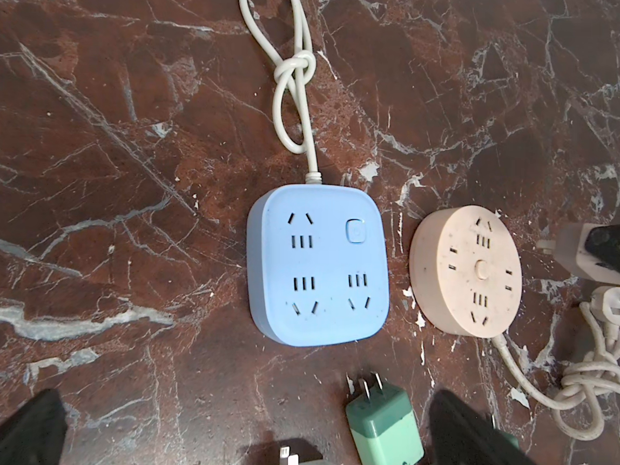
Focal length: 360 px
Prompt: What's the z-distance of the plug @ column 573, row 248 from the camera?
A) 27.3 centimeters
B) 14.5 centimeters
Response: A

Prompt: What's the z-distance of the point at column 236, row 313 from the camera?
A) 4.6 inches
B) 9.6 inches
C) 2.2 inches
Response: B

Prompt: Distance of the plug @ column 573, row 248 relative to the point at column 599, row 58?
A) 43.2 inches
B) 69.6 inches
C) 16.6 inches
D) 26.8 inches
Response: C

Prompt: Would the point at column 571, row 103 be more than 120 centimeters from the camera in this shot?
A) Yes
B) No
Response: B

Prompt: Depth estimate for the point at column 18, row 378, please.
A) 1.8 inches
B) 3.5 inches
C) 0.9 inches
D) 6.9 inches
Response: D

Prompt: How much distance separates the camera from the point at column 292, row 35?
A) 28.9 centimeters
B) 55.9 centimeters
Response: A

